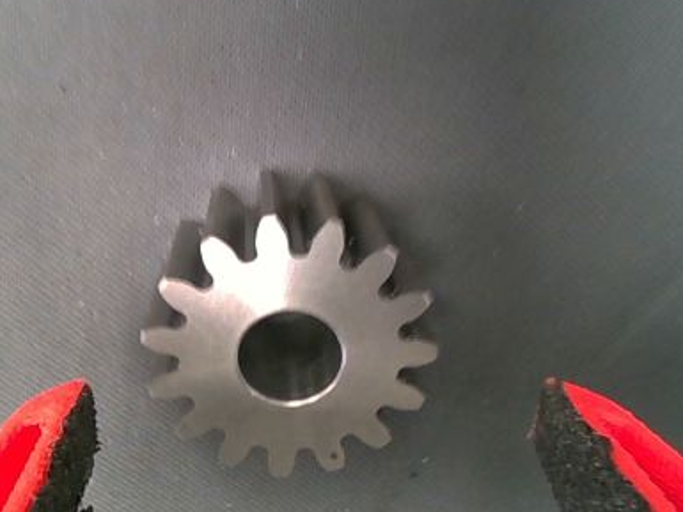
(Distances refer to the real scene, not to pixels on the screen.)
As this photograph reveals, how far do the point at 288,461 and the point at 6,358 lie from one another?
5.6cm

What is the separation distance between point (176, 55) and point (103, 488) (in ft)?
0.282

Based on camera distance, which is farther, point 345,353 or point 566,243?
point 566,243

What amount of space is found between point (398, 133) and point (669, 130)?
0.044m

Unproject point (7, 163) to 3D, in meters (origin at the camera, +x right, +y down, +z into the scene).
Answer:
(-0.055, -0.015, 0.107)

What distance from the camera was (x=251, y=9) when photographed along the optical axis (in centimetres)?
10.3

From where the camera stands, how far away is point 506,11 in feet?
0.352

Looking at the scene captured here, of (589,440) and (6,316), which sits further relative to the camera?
(6,316)

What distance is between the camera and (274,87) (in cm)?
10.8

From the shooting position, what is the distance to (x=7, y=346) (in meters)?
0.119

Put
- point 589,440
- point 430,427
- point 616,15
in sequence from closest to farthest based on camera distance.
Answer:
point 589,440
point 616,15
point 430,427

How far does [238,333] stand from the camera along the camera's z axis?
0.322ft

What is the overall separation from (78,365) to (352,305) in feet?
0.186

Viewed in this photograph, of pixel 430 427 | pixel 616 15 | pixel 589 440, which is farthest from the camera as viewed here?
pixel 430 427

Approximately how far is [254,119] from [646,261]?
0.072 metres

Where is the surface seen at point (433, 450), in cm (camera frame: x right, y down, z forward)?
(1.8, 3.8, 13.7)

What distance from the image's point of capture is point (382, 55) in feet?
0.353

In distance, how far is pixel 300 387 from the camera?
0.108 metres

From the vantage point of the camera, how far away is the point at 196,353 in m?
0.099

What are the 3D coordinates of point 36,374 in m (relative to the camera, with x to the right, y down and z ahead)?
(-0.057, 0.022, 0.122)

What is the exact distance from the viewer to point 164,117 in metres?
0.107

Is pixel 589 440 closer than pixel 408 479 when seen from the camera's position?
Yes
